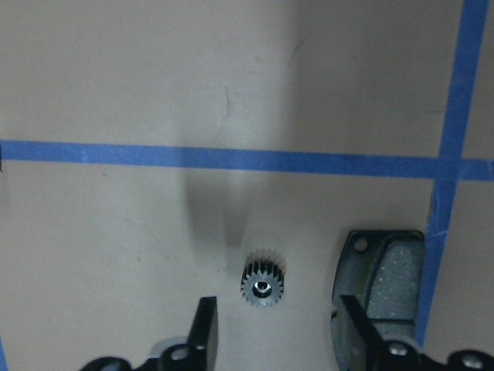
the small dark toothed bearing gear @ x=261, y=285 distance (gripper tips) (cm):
2.4
